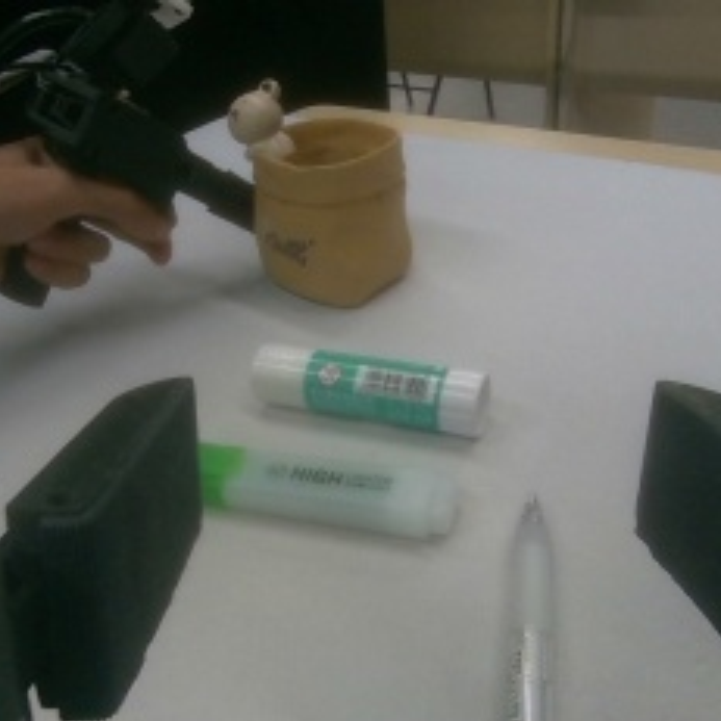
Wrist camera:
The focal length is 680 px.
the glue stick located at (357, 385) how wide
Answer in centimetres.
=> 2.5 centimeters, roughly.
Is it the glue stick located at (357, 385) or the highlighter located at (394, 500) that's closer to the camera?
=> It's the highlighter.
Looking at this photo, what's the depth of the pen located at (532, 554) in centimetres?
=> 20.8 centimeters.
